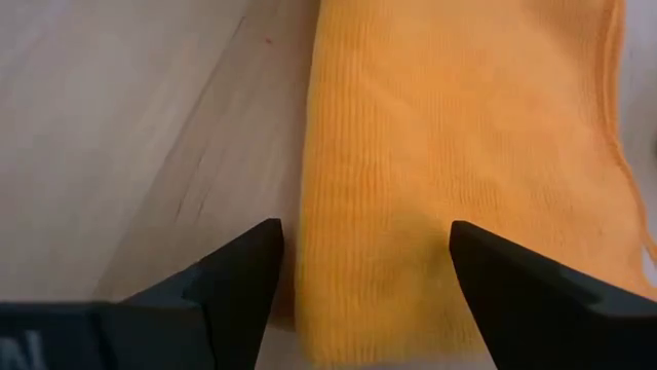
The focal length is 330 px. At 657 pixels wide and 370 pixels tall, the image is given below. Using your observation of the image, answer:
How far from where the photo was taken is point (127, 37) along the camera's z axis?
108 mm

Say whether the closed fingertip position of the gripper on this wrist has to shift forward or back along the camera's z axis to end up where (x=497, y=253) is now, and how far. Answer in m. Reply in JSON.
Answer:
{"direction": "back", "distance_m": 0.024}

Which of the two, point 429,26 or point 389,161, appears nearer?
point 389,161

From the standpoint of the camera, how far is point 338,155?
0.105m

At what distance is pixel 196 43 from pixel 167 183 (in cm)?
5.0

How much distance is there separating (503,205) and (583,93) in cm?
8.6

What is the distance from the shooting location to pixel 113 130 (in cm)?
10.1

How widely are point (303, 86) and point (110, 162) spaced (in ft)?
0.226

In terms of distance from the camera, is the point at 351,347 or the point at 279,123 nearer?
the point at 351,347

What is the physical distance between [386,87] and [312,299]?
0.245 ft

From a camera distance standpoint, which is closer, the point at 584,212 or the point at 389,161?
the point at 389,161

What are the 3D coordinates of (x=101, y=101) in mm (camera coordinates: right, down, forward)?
(-69, -25, 101)

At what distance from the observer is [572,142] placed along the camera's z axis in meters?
0.154

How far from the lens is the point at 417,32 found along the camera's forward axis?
13.3cm

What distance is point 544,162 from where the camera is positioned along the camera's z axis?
0.144 meters

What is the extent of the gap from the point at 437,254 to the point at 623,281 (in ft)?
0.327

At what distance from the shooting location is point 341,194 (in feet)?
0.336

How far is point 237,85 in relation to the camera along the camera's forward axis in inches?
4.64

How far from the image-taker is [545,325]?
64 millimetres

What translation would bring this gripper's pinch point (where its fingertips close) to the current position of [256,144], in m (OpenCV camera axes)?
(-0.036, -0.032, 0.006)

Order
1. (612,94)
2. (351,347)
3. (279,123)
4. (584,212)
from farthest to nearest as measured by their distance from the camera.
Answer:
(612,94)
(584,212)
(279,123)
(351,347)

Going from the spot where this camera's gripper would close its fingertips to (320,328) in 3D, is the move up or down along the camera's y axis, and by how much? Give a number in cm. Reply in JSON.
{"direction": "down", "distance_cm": 2.2}

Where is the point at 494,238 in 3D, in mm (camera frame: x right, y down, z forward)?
(44, 15, 90)

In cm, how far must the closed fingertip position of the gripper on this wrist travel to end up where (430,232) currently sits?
2.4

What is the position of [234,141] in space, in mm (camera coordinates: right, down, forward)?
(-32, -15, 113)

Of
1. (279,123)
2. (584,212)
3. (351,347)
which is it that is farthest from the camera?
(584,212)

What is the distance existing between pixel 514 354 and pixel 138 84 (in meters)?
0.127
